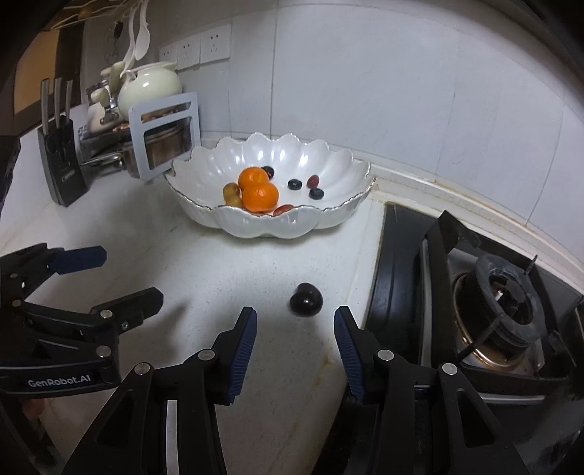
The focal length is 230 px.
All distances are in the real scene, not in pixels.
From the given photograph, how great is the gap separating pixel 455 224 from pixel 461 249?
0.159 feet

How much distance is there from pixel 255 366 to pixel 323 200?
0.816ft

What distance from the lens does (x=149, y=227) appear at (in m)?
0.275

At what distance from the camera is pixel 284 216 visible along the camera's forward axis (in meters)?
0.191

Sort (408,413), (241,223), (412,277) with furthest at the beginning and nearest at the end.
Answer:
(412,277), (241,223), (408,413)

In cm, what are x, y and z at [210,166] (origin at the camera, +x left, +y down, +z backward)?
(14.1, -14.2, -33.6)

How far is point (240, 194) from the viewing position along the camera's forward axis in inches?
12.19

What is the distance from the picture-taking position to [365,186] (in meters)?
0.269

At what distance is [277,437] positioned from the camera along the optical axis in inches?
4.44

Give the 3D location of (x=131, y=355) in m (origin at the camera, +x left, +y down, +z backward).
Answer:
(0.142, 0.090, -0.141)

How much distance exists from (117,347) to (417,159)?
1.504ft

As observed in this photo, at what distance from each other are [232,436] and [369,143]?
17.69 inches

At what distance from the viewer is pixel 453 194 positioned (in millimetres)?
333

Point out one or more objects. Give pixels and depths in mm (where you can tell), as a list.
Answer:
- knife block (60, 160)
- dark plum (306, 297): 181 mm
- cream teapot (150, 87): 298 mm
- white scalloped bowl (256, 228): 210 mm
- gas stove (485, 303): 143 mm

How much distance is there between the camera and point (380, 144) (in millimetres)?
357

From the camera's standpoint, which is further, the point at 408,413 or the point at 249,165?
the point at 249,165

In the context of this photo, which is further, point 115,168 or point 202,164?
point 115,168

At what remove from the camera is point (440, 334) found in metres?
0.136
